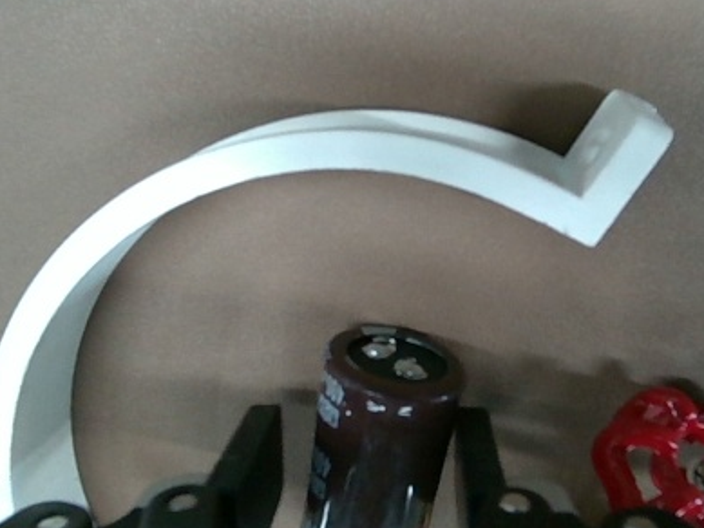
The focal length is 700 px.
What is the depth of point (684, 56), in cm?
14.3
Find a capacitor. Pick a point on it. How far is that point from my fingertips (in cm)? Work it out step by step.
Where the fingertips would meet: pixel (365, 469), depth ≈ 16.4 cm
Capacitor: pixel (393, 382), depth ≈ 13.9 cm
Forward = object depth - fingertip depth = 13.9 - 16.4 = -2.5 cm
Right of the fingertips ≈ 0.7 cm
Down from the fingertips ≈ -2.7 cm
Total distance = √(forward² + right² + down²) = √((-2.5)² + 0.7² + (-2.7)²) = 3.7 cm
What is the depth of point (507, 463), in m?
0.167
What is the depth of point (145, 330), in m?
0.163
